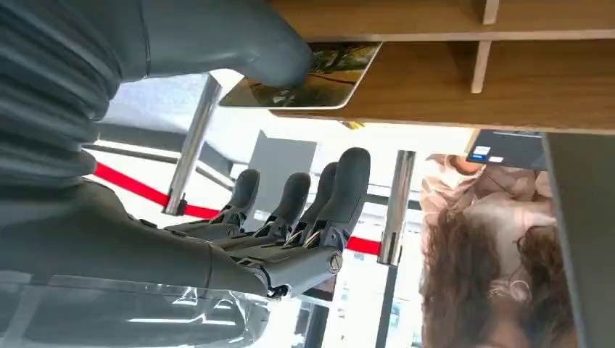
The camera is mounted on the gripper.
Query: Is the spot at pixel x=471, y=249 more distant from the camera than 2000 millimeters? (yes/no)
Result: No
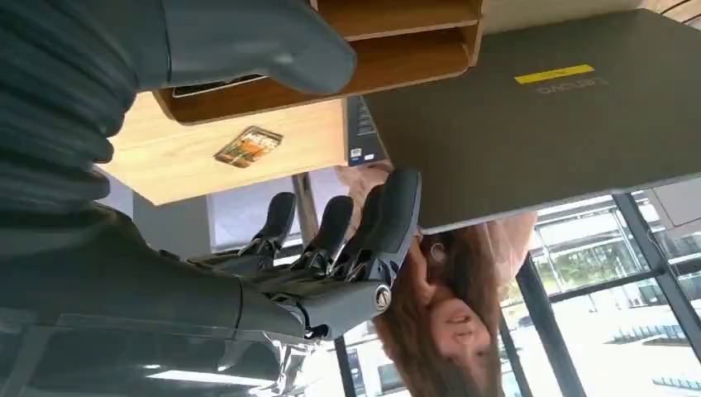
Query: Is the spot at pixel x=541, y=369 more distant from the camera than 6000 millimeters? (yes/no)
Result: No
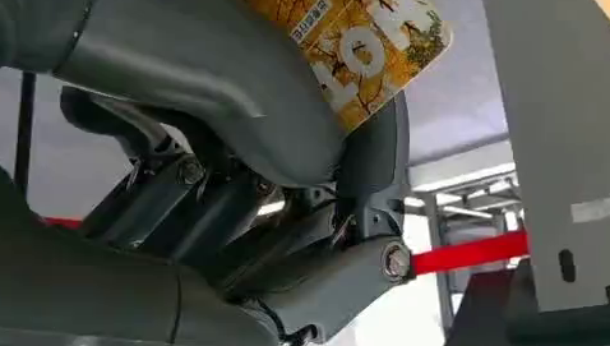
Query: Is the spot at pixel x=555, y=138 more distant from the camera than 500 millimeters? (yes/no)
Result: Yes
